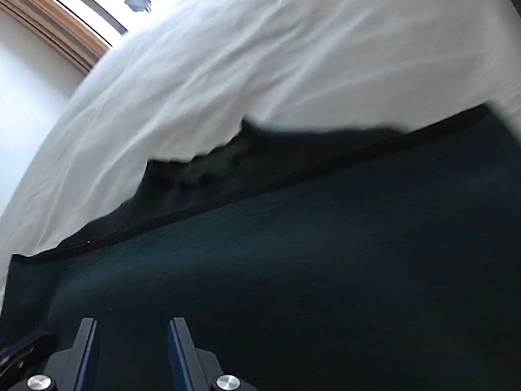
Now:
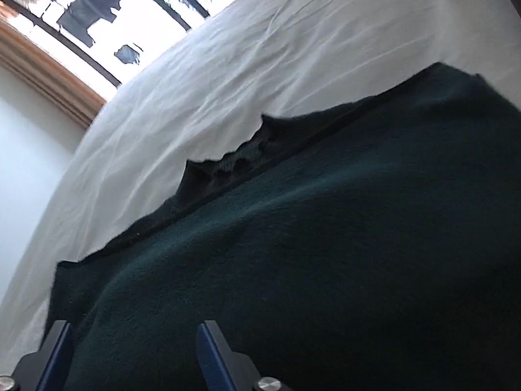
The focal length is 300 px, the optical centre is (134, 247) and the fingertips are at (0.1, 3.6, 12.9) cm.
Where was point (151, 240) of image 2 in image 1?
[98, 256]
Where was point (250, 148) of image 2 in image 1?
[223, 156]
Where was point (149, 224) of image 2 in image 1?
[101, 231]
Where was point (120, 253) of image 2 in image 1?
[68, 261]
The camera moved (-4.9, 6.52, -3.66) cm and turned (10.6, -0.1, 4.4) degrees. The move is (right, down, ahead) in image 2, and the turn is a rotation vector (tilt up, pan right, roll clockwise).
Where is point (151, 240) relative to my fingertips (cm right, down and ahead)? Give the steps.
In image 1: (98, 256)
Lens distortion: small
With the camera's turn undone = (98, 256) rotated by (-10.6, 0.1, -4.4) degrees = (101, 315)
Disparity in y = 315 - 240 = 75 px
Pixels from centre = 315 - 247 = 68 px
Depth = (focal length · move down - pixels from centre · move ahead) / disparity = (300 · 6.52 - 68 · (-3.66)) / 75 = (1956 - (-248.88)) / 75 = 2204.88 / 75 = 29.4 cm
Right of the camera = (x - centre x) · depth / focal length = (151 - 134) · 29.4 / 300 = 1.7 cm
Down from the camera = (y - centre y) · depth / focal length = (240 - 247) · 29.4 / 300 = -0.7 cm
From the fingertips = (right, down, depth) - fingertips = (1.7, -0.7, 29.4) - (0.1, 3.6, 12.9) = (1.6, -4.3, 16.5) cm
Would closing now pinch that exact spot? no
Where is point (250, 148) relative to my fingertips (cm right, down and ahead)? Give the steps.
In image 1: (223, 156)
Lens distortion: too large to triangulate
Depth by eye ≈ 26.4 cm
Right of the camera ≈ 11.2 cm
Down from the camera ≈ -9.6 cm
From the fingertips = (right, down, depth) - fingertips = (11.2, -9.6, 26.4) - (0.1, 3.6, 12.9) = (11.1, -13.2, 13.5) cm
Would closing now pinch that exact spot? no
